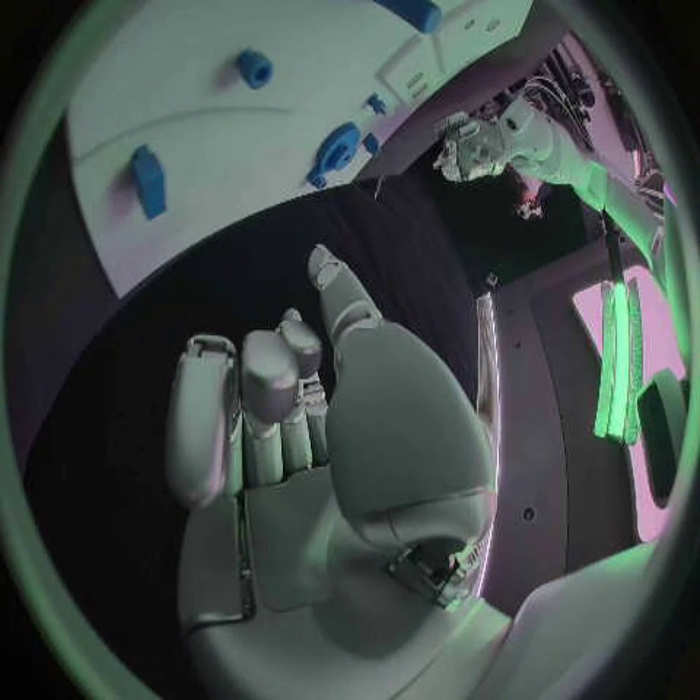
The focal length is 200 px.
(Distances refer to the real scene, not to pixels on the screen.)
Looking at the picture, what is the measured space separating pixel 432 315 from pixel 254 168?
4.067ft

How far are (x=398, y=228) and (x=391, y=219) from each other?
72 mm

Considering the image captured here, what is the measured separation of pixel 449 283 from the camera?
1641 mm

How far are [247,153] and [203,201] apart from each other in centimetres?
4.5

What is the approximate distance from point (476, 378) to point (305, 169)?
75.79 inches

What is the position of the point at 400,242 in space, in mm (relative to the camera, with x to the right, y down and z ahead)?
(348, -540, 1141)

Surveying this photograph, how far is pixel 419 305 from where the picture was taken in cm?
109.4

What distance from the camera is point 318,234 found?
2.287 feet

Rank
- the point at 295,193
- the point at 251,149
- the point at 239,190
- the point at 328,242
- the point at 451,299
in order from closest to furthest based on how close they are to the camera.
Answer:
the point at 251,149, the point at 239,190, the point at 295,193, the point at 328,242, the point at 451,299

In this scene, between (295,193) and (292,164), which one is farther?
(295,193)

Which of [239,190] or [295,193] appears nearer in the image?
[239,190]

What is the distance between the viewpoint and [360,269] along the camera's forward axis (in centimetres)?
81.6

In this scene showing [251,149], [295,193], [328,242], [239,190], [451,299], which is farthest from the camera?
[451,299]

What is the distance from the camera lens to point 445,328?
1.29 meters

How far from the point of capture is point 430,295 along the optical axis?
4.099 ft

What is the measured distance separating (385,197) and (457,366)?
110.5 cm

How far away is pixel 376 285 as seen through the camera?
862 millimetres

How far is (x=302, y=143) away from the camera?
0.14 metres

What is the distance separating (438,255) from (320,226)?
1348 mm

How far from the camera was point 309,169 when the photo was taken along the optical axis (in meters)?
0.20

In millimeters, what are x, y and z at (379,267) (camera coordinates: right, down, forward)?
(169, -320, 917)

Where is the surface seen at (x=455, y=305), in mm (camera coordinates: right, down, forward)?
(1004, -318, 1595)

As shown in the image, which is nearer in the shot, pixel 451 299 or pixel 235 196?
pixel 235 196
